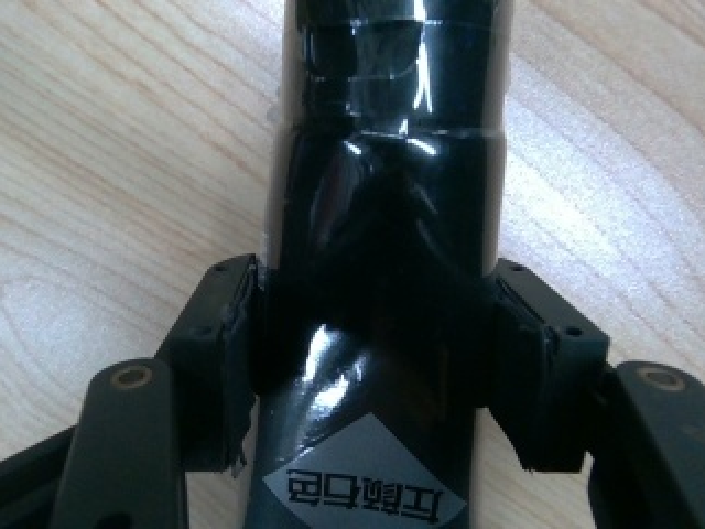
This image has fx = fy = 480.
**Report the depth value at the black bottle-like container at 386,221.**
approx. 2.8 in

**Estimate the distance from the camera to the matt grey printed label at 364,490.**
approx. 3.0 in

**Tell me the distance from the camera to the point at 219,446.**
approx. 2.8 in

**Depth estimate for the point at 505,245, please.**
approx. 4.3 in

**Tell which is farther away: the point at 333,413 or the point at 78,197.**
the point at 78,197

**Please give distance of the matt grey printed label at 364,490 from the point at 351,232.**
approx. 1.6 in

**Please tell me the depth of the point at 377,439 as seen from the camera.**
approx. 2.9 in

